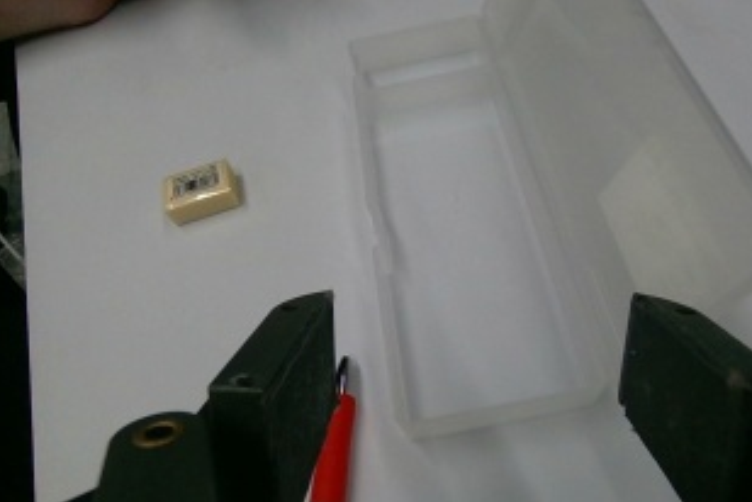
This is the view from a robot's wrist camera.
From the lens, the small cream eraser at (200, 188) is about 0.249 m away.
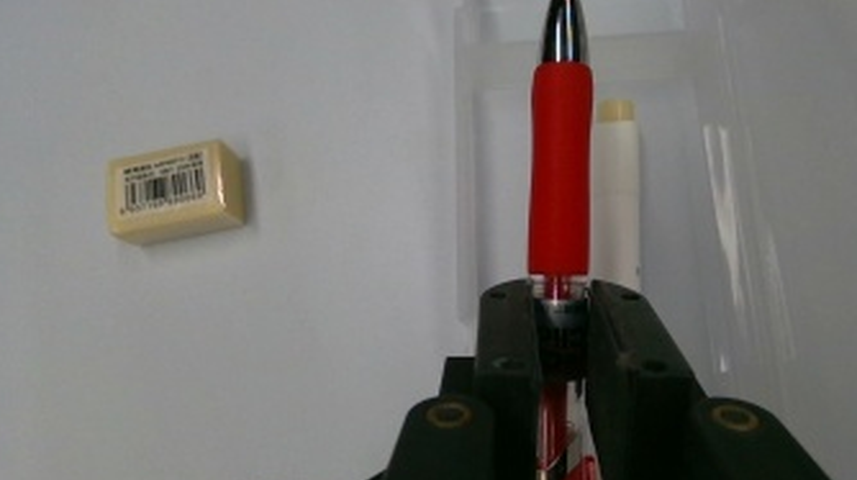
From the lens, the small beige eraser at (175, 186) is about 0.152 m away.
